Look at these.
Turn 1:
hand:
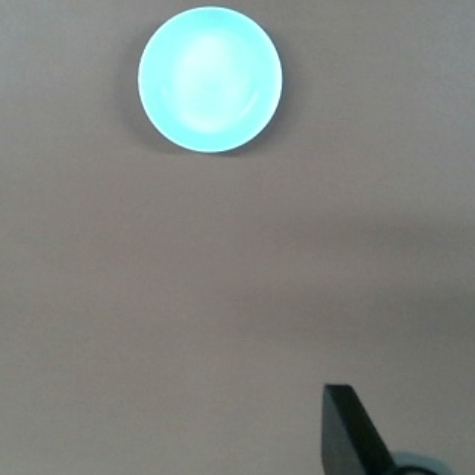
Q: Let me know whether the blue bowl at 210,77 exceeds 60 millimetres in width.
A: Yes.
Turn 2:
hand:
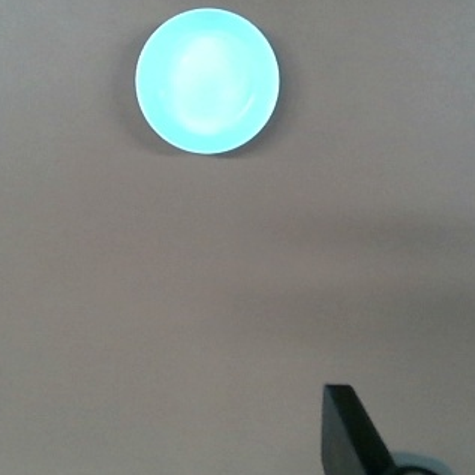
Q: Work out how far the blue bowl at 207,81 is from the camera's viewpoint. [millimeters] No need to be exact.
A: 523 millimetres.
